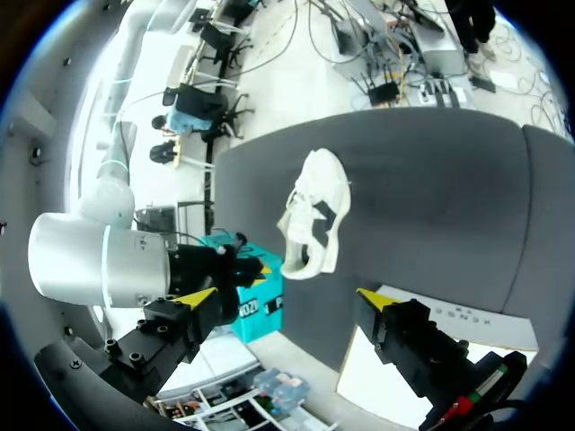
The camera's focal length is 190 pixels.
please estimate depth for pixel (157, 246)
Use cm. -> 17.4 centimeters
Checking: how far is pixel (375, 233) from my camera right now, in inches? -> 13.8 inches
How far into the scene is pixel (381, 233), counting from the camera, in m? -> 0.342 meters
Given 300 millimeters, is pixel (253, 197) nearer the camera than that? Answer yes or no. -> no
